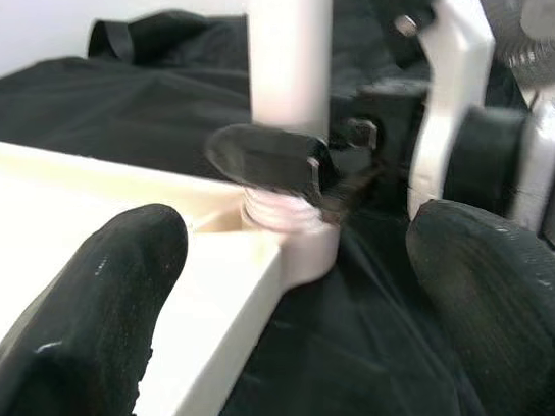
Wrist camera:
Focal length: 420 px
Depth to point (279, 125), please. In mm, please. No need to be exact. 172mm
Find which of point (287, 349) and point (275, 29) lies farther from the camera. point (287, 349)
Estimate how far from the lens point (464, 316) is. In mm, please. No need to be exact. 79mm
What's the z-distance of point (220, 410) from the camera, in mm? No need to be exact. 172mm
